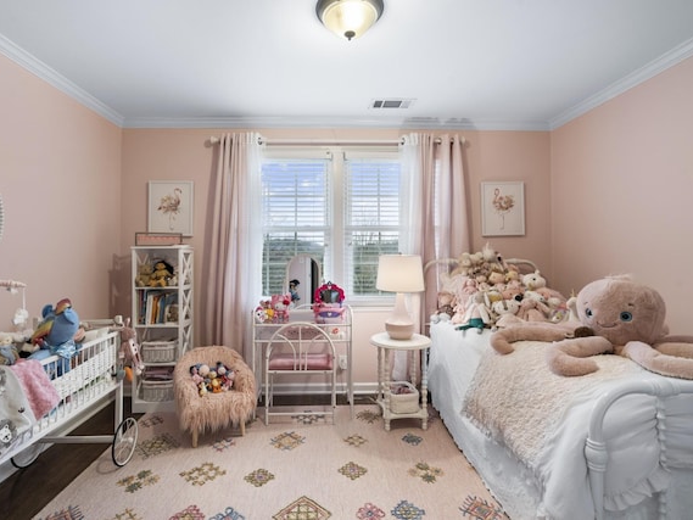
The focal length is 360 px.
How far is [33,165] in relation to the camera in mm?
2176

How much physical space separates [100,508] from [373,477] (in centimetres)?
140

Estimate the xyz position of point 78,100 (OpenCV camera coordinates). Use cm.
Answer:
(-200, -119, 256)

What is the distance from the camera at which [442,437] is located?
2.48 m

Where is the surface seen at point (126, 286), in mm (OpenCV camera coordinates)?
(-1980, 241, 3102)

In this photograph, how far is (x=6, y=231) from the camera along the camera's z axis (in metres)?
1.99

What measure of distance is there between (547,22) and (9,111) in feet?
10.0

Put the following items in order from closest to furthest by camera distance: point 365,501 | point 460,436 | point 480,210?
point 365,501 < point 460,436 < point 480,210

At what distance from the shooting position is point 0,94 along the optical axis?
195 cm

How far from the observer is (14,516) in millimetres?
1640

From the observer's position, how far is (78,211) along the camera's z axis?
2.60 metres

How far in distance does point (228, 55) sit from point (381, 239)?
1903 millimetres

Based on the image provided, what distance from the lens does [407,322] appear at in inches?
103

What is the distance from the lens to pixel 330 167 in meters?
3.25

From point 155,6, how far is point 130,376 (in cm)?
205

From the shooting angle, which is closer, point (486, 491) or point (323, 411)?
point (486, 491)

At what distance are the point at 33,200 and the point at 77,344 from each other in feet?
3.54

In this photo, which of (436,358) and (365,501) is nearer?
(365,501)

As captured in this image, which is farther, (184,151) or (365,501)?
(184,151)

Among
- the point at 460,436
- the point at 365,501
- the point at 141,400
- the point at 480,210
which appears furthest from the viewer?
the point at 480,210

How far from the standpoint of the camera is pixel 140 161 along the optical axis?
3.12 m

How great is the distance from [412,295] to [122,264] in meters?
2.61

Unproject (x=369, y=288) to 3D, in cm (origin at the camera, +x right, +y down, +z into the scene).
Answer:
(21, 26, 332)
